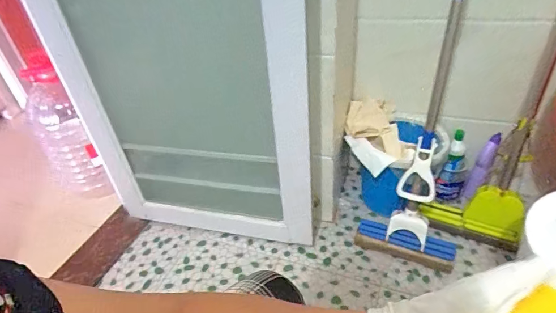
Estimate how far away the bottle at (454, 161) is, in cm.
107.6
